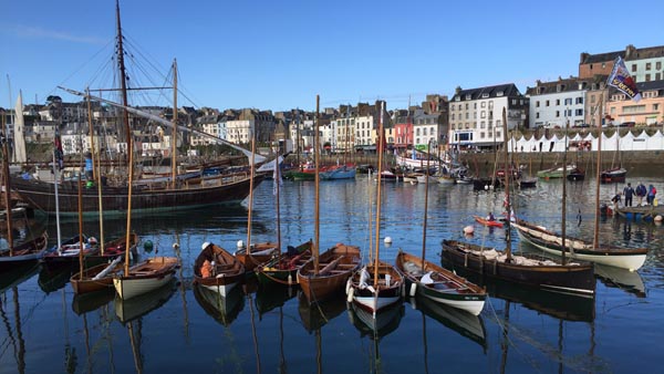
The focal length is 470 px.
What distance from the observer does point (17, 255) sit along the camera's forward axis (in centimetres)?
2695

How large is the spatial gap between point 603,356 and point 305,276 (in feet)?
39.1

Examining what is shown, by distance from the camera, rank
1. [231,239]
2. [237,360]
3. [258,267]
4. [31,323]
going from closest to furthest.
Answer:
1. [237,360]
2. [31,323]
3. [258,267]
4. [231,239]

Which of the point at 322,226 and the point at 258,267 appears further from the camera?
the point at 322,226

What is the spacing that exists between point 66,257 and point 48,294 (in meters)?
3.24

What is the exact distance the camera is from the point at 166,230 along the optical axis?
132 feet

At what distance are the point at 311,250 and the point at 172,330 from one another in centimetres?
1008

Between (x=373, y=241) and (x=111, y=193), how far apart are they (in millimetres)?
29934

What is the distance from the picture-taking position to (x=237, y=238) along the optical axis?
3631cm

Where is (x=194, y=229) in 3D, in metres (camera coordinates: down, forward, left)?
(3.71, 40.69, 12.00)

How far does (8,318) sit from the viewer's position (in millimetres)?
20250

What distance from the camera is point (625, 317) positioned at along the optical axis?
19.2m

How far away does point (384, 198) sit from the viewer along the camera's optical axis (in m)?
59.5

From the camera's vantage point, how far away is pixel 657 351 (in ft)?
52.5

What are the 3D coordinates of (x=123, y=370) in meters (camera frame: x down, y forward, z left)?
(6.02, 15.35, 6.85)

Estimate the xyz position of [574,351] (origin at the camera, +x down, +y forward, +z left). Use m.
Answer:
(5.72, 16.27, -8.46)

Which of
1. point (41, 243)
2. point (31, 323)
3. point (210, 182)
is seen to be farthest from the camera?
point (210, 182)

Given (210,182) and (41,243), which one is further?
(210,182)

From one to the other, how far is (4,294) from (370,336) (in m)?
18.7

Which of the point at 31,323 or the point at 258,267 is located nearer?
the point at 31,323

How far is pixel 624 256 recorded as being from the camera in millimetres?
24438

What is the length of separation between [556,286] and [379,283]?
332 inches

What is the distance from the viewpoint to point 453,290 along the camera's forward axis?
65.0ft
